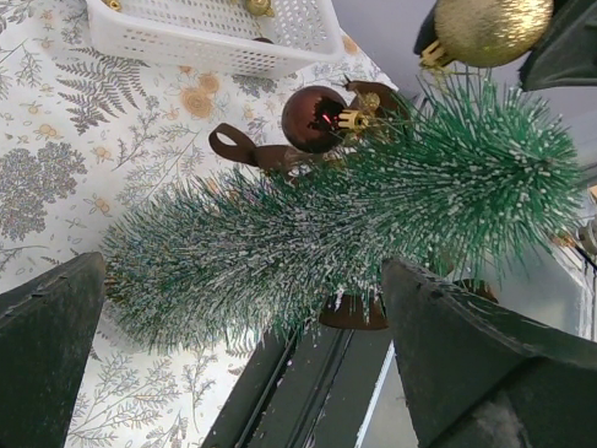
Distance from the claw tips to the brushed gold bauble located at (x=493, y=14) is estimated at 119 mm.
